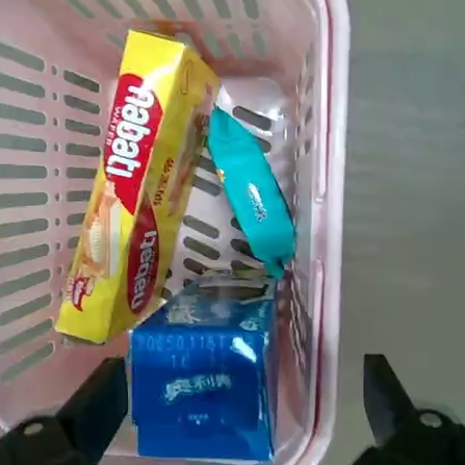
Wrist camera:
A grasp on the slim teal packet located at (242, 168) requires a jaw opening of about 1.4 inches.
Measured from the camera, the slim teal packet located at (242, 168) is 11.4 inches away.
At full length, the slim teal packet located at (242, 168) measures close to 4.9 inches.
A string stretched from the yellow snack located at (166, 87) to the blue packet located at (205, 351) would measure 6.2 inches.
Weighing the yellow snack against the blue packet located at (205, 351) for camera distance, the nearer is the blue packet.
